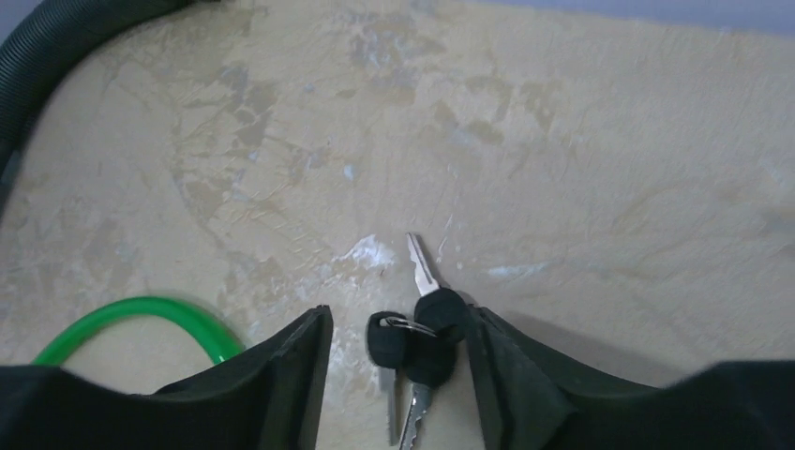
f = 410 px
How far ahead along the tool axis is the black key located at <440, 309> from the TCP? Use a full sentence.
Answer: Projected onto the approach axis, the distance from the fingertips to the black key located at <440, 309> comes to 0.008 metres.
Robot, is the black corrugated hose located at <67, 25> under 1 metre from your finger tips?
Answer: Yes.
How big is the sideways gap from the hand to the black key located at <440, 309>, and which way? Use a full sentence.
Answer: Measured sideways from the fingers, the position of the black key located at <440, 309> is 0.016 metres to the right.
